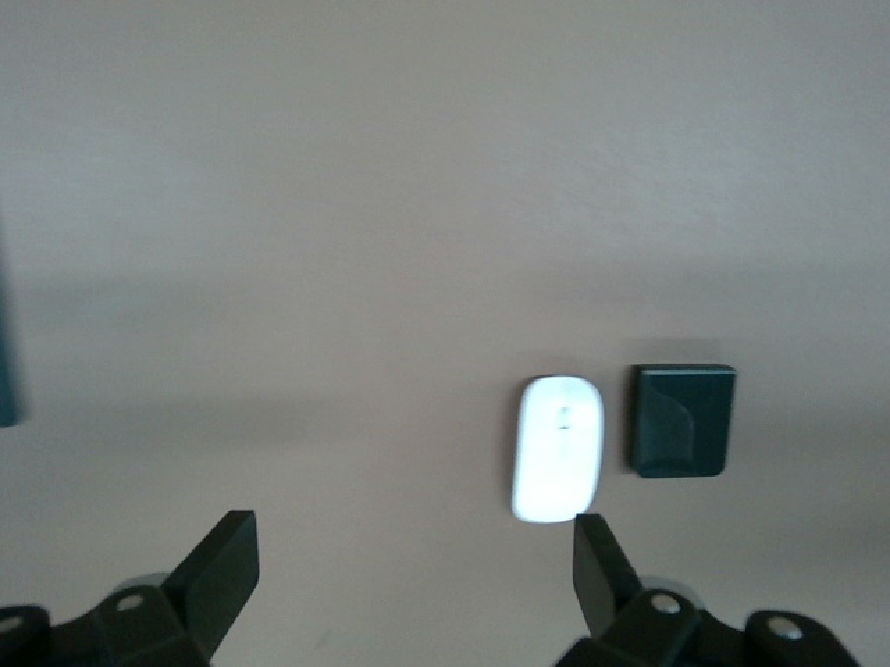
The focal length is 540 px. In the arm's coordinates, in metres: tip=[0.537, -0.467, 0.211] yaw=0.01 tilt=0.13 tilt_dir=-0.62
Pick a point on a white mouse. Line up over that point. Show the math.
White mouse: at (561, 410)
Where the gripper would land: (403, 379)
Offset right in the picture ≈ 0.108 m
Offset up in the picture ≈ -0.022 m
Picture right, in the arm's axes = (cos(yaw), sin(yaw)) = (cos(0.01), sin(0.01)) = (1.000, 0.010)
Picture up, in the arm's axes = (-sin(yaw), cos(yaw)) = (-0.010, 1.000)
Move = offset right · picture right + offset up · picture up = 0.108 · (1.000, 0.010) + (-0.022) · (-0.010, 1.000) = (0.108, -0.021) m
New position = tip + move = (0.537, -0.467) + (0.108, -0.021) = (0.645, -0.488) m
Length of the move = √(0.108² + (-0.021)²) = 0.110 m
Lined up before moving (within 0.02 m)? 0.110 ≥ 0.02, so no
